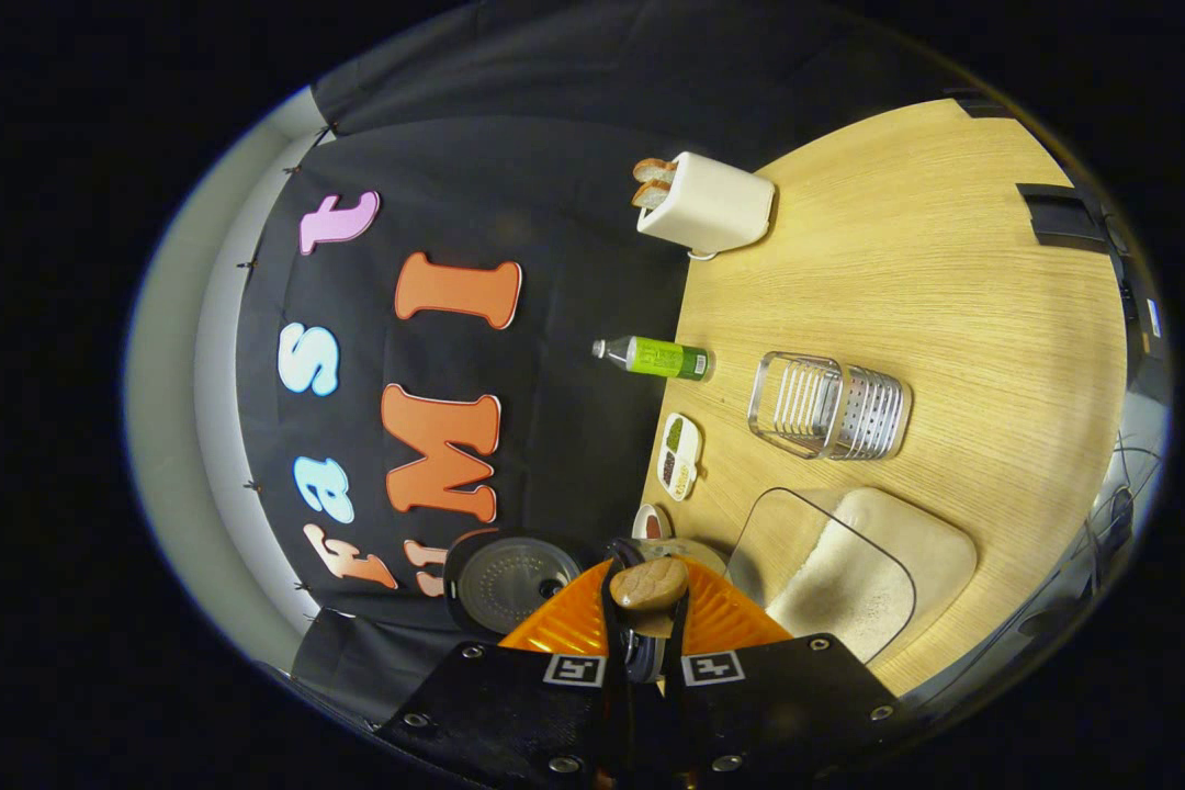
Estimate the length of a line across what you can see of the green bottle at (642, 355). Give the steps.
Real span ≈ 20.3 cm
Edge pixels: (593, 348), (711, 365)
Span in pixels = sqrt((711 - 593)^2 + (365 - 348)^2) = 119 px
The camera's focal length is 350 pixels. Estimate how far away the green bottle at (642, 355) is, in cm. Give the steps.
Distance = focal length * real span / span in pixels = 350 * 20.3 / 119 = 59.7 cm
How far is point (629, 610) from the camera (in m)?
0.090
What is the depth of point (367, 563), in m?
0.753
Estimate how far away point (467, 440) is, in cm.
76.0
